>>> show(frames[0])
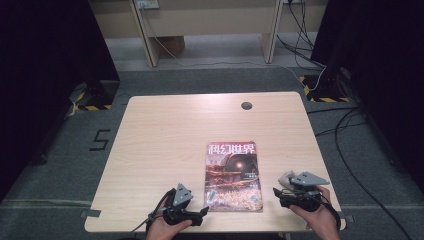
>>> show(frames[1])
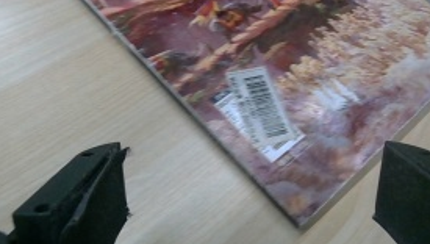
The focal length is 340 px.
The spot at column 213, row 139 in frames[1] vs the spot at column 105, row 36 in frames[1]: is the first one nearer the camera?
Yes
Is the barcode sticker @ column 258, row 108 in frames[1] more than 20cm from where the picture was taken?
No
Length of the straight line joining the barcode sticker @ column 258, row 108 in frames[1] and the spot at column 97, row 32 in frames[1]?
About 9.3cm
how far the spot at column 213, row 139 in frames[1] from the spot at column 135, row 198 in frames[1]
About 4.0cm
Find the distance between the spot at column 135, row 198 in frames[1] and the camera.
About 13.1cm
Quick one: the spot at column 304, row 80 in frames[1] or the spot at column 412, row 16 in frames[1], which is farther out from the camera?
The spot at column 412, row 16 in frames[1]
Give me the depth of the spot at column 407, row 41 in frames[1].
About 17.4cm
